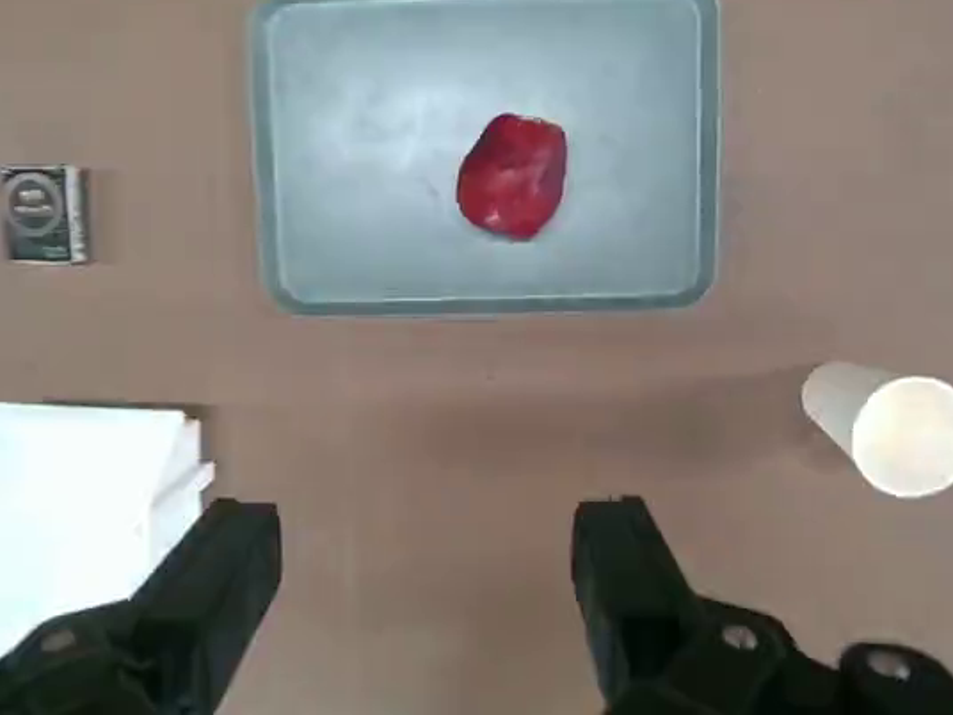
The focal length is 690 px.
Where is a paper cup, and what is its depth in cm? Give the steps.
Location: (891, 427)
Edges: (876, 488), (897, 376)
Apparent size = sqrt((897 - 876)^2 + (488 - 376)^2) = 114 px
Physical size ≈ 7.3 cm
Depth = focal length * physical size / apparent size = 690 * 7.3 / 114 = 44.2 cm
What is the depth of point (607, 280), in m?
0.532
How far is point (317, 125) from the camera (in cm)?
52.9
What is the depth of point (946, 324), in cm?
52.7
